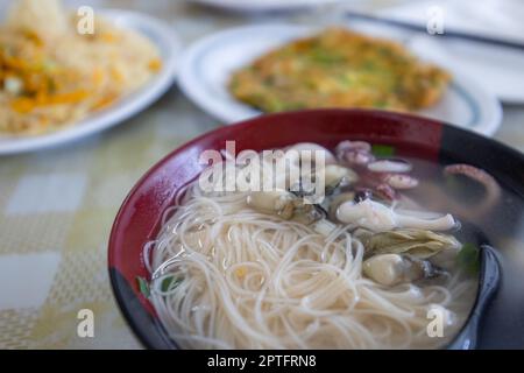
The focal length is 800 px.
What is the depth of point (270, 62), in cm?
56.0
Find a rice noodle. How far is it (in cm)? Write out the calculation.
Pixel: (281, 284)
Endpoints: (146, 254), (460, 324)
Size in pixels = sqrt((460 - 146)^2 + (324 - 254)^2) = 322 px
Actual size ≈ 14.5 cm
Depth = focal length * actual size / size in pixels = 800 * 14.5 / 322 = 36.0 cm
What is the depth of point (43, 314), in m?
0.390
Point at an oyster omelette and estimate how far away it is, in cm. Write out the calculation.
Pixel: (339, 75)
Endpoints: (232, 77), (448, 75)
Size in pixels = sqrt((448 - 232)^2 + (77 - 75)^2) = 216 px
Actual size ≈ 14.7 cm
Depth = focal length * actual size / size in pixels = 800 * 14.7 / 216 = 54.4 cm
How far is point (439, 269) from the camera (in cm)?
36.5
